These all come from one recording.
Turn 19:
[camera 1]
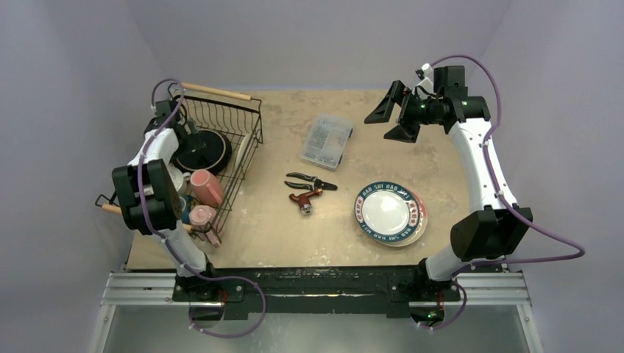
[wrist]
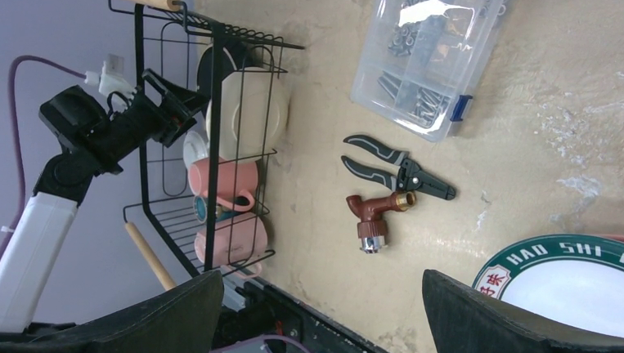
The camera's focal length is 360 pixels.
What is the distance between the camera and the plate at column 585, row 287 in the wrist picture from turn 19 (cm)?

Roughly 28.7 cm from the viewpoint.

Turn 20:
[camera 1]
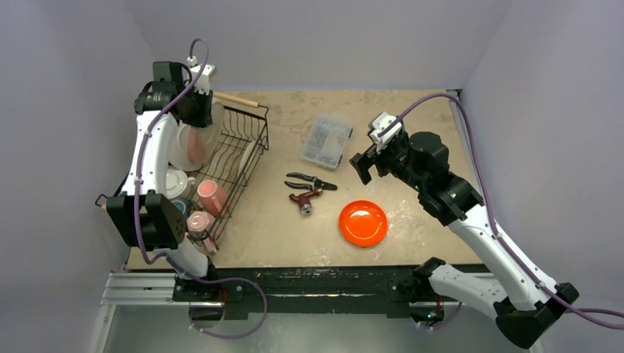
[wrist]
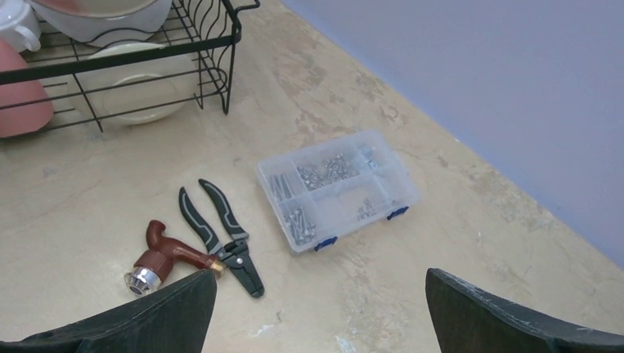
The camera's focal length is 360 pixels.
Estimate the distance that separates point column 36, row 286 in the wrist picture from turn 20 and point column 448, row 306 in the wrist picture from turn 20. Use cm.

approx 44.6 cm

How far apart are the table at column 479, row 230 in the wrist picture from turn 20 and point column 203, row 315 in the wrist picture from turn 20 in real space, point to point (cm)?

It comes to 51.9 cm.

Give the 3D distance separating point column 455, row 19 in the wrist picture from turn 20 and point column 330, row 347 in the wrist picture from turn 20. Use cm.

Around 50.8 cm.

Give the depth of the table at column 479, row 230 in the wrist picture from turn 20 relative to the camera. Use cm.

Somewhere near 54.6 cm.

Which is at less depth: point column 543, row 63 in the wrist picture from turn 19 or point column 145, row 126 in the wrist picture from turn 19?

The closer one is point column 543, row 63 in the wrist picture from turn 19.

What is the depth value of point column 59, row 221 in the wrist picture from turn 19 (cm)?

Maybe 48.8 cm.

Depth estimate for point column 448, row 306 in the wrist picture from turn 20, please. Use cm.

Estimated at 11.6 cm.

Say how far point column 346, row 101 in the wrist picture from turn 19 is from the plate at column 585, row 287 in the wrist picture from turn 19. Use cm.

They're about 34.8 cm apart.

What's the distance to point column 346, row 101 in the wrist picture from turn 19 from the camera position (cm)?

50.4 cm.

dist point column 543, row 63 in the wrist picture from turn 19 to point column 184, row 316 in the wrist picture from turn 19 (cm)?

It comes to 35.6 cm.

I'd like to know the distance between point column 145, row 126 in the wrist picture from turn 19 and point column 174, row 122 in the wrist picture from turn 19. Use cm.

Somewhere around 4.7 cm.

